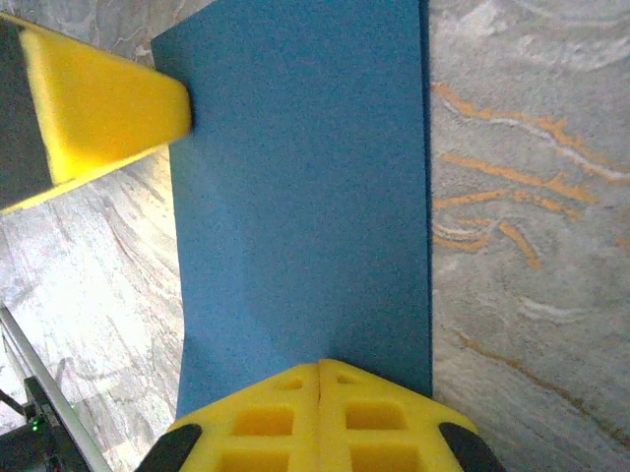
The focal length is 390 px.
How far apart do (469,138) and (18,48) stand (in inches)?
3.79

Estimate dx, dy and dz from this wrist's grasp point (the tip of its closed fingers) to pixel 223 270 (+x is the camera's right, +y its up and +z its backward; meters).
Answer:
(-0.029, 0.025, -0.024)

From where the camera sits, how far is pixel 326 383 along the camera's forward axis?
0.078m

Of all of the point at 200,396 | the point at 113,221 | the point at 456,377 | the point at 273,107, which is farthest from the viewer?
the point at 113,221

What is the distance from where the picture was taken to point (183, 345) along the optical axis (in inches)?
5.74

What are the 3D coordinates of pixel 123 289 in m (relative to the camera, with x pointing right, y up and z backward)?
(-0.093, -0.026, -0.185)

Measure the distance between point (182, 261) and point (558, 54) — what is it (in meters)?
0.121

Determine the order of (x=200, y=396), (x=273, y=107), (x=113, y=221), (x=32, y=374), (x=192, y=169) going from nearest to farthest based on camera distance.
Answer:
(x=273, y=107) → (x=192, y=169) → (x=200, y=396) → (x=113, y=221) → (x=32, y=374)

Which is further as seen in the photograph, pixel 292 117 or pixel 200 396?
pixel 200 396

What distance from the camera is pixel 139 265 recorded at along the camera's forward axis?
16.5cm

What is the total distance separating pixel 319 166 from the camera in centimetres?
8.4

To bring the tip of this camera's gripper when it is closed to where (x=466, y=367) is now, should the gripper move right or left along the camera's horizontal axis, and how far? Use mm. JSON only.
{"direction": "right", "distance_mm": 26}

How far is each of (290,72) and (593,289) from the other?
7.0 centimetres

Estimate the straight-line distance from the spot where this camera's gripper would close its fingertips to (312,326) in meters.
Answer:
0.013

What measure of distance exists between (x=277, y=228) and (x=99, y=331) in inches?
7.28

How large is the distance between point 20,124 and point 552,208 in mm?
111

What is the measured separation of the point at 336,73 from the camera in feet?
0.252

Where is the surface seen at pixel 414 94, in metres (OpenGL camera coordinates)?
(0.017, 0.025, -0.066)

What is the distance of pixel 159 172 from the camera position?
13.7 centimetres

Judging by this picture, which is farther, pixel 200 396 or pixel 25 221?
pixel 25 221

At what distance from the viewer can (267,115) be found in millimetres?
93

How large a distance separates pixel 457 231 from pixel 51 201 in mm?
272

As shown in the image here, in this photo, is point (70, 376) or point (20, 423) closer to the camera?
point (70, 376)

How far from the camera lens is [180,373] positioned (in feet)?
0.499

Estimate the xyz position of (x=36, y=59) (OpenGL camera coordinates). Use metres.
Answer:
(-0.062, 0.040, -0.085)

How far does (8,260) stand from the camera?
0.426 meters

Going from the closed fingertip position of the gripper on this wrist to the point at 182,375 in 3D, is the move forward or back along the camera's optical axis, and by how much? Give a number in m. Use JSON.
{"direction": "forward", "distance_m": 0.056}
